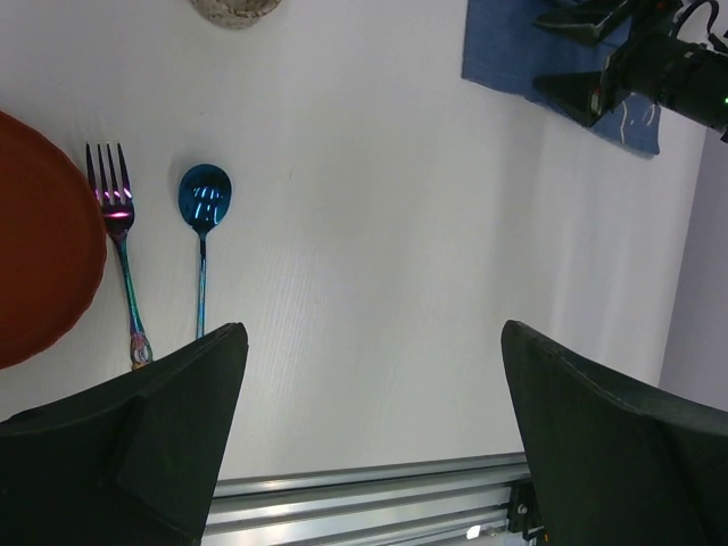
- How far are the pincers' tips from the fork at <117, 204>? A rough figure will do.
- 26 centimetres
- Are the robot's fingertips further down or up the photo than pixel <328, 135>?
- down
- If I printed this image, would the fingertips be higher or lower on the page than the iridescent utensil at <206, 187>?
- lower
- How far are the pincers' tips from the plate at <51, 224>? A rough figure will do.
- 27 centimetres
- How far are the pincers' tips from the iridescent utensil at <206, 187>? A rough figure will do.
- 24 centimetres
